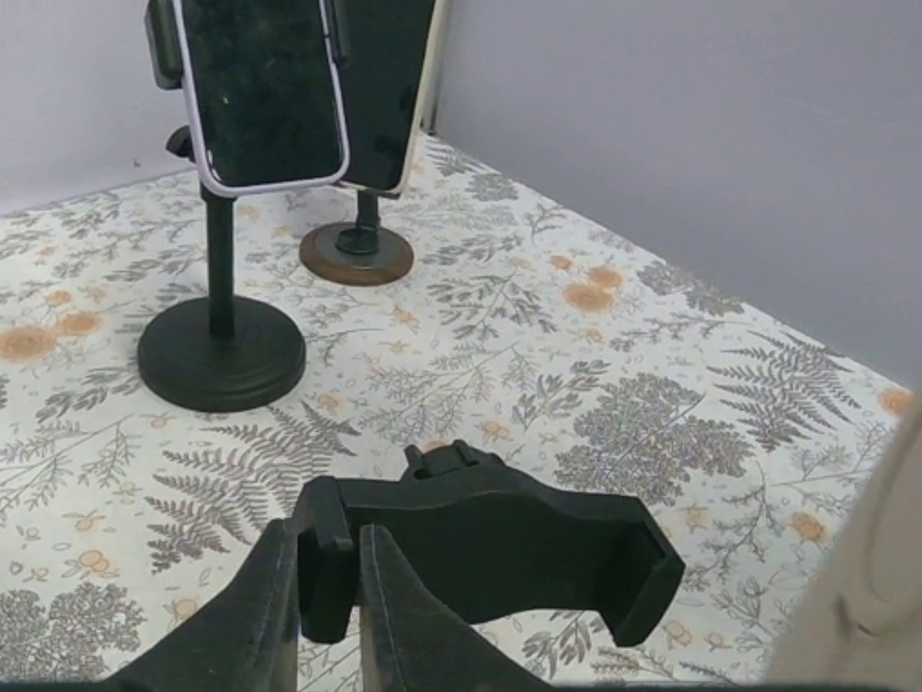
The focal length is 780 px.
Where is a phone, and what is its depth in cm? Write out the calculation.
Position in the image: (260, 53)
Edge pixels: (187, 101), (338, 82)
Size in the image = √((338 − 187)² + (101 − 82)²) = 152 px
Physical size ≈ 7.5 cm
Distance = focal length × physical size / size in the image = 780 × 7.5 / 152 = 38.5 cm
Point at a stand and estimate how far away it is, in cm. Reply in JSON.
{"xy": [356, 253], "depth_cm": 63.3}
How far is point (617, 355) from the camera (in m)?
0.57
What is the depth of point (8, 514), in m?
0.42
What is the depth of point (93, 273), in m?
0.60
